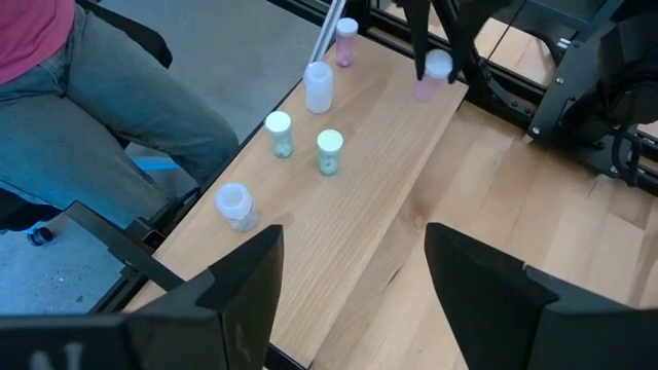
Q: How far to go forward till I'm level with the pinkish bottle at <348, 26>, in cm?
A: 35.8
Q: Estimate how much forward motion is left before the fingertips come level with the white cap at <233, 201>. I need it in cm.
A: 18.7
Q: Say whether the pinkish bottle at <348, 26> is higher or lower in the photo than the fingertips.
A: Higher.
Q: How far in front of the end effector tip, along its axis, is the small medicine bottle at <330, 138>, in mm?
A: 239
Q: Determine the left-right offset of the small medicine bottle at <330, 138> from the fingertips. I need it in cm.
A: 1.2 to the left
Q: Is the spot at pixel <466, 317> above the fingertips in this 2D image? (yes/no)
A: No.
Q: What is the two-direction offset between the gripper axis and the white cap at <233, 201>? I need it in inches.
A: 4.0 to the left; 2.7 down
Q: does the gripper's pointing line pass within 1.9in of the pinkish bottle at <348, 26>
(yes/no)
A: No.
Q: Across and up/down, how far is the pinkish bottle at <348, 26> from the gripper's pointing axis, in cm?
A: 0.9 to the right; 9.6 up
